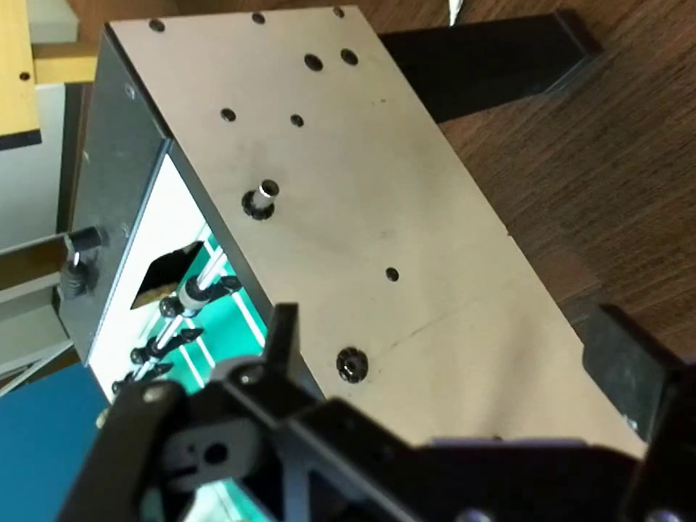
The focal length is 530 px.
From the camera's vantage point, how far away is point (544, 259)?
1100mm

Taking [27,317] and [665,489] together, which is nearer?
[665,489]

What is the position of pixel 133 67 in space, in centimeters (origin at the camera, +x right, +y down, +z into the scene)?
(-17.0, -15.3, 41.8)

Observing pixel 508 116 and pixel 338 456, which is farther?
pixel 508 116

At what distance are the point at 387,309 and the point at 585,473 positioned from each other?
35.3 cm

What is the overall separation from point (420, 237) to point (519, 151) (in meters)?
0.655

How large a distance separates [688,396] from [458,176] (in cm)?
46.5

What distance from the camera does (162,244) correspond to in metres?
0.564

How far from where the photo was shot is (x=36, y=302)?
12.847 ft

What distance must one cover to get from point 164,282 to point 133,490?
620 mm

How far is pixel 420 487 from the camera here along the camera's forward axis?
7.5 centimetres

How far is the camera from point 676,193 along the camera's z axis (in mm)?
883

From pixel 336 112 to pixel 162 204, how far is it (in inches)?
7.23

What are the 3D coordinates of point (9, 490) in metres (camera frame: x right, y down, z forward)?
(-1.048, 0.712, 1.634)

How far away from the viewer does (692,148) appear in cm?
84.6

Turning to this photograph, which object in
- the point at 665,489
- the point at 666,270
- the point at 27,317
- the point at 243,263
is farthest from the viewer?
the point at 27,317

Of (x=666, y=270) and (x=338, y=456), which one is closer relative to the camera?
(x=338, y=456)

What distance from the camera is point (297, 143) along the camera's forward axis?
46.6 cm

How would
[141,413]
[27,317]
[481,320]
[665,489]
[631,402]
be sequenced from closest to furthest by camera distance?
[665,489], [141,413], [631,402], [481,320], [27,317]

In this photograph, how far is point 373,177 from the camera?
0.494 meters

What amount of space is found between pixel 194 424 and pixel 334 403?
0.032 m

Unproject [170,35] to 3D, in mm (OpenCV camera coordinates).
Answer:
(-150, -191, 447)

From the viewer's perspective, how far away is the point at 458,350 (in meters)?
0.463
